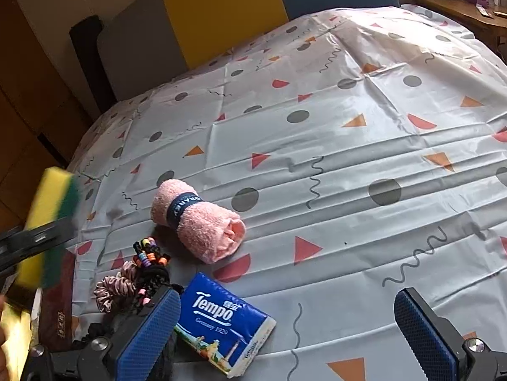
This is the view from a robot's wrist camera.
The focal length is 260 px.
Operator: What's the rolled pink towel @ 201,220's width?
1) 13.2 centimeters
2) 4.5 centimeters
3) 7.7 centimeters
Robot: 2
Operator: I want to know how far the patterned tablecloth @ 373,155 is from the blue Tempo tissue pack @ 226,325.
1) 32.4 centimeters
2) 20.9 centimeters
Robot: 2
